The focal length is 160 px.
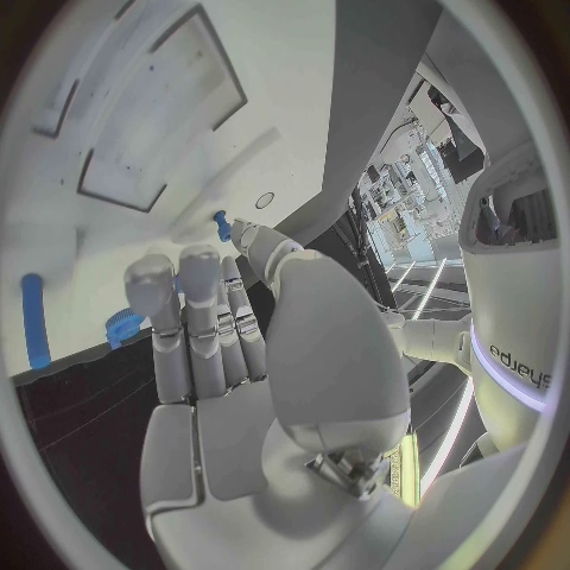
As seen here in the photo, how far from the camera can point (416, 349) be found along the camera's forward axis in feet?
1.08

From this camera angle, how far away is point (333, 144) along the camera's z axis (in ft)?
0.48

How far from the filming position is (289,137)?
0.11 metres

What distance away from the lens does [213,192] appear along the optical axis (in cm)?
10.7

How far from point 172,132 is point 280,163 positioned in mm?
103

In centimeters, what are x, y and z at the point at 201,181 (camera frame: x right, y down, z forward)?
(-5.3, -5.6, 9.2)

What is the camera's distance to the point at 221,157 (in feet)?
0.28

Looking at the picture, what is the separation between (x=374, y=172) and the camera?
2202 mm

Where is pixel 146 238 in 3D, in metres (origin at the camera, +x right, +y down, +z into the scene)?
(-0.103, -0.029, 0.097)

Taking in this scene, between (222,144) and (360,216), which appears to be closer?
(222,144)

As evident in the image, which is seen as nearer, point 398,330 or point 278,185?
point 278,185

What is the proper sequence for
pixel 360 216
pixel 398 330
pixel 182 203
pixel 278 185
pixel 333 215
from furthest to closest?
pixel 360 216 → pixel 333 215 → pixel 398 330 → pixel 278 185 → pixel 182 203

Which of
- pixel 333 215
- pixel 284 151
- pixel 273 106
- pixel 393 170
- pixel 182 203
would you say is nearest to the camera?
pixel 273 106

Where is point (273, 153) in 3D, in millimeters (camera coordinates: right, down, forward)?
(-5, -85, 114)

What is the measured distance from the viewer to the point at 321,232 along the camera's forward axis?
0.60 m

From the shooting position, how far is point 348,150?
17.4 centimetres

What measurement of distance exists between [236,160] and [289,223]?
204 mm

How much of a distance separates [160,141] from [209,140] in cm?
3.4

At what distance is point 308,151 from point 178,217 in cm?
12.8

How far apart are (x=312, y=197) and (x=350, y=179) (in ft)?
0.36

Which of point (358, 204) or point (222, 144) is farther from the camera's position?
point (358, 204)

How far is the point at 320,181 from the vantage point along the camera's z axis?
210 millimetres

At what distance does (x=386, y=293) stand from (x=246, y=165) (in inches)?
55.91
